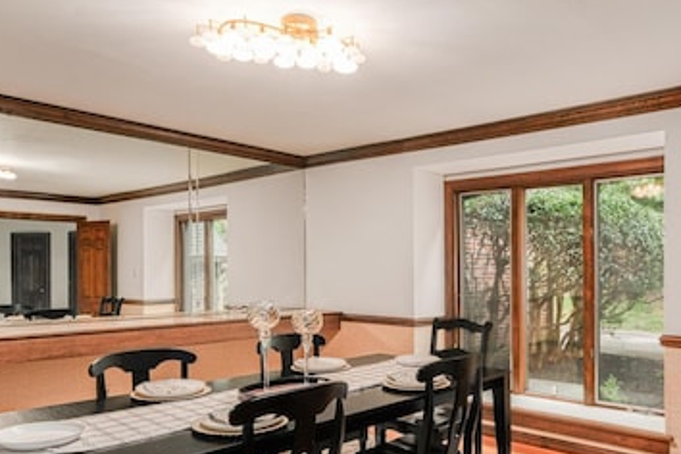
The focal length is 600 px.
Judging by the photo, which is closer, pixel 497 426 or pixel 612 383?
pixel 497 426

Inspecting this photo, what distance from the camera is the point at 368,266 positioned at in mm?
5135

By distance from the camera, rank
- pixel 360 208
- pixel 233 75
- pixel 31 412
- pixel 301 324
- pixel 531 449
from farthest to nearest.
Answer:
1. pixel 360 208
2. pixel 531 449
3. pixel 233 75
4. pixel 301 324
5. pixel 31 412

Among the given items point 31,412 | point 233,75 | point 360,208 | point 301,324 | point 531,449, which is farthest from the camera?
point 360,208

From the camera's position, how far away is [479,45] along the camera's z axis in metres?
2.88

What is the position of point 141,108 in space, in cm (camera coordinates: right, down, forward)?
(-128, -75, 404)

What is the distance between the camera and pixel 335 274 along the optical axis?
213 inches

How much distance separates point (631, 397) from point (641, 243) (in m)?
1.10

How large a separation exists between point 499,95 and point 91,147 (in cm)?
279

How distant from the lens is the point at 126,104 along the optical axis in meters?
3.94

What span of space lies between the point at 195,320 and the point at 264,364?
2.12m

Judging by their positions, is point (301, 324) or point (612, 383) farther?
point (612, 383)

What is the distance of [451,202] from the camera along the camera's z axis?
201 inches

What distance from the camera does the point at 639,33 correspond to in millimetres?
2721

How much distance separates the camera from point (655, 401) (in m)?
3.99

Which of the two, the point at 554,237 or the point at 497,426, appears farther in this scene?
the point at 554,237

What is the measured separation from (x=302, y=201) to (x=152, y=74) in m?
2.49

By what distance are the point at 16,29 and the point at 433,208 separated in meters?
3.23

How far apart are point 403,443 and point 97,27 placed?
2.35 m

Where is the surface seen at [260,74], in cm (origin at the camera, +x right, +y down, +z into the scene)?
(-43, -82, 337)

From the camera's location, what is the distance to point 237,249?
17.0 ft

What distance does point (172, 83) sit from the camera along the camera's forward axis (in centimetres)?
352

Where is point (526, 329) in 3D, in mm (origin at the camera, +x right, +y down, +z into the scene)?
(1506, 837, 4725)
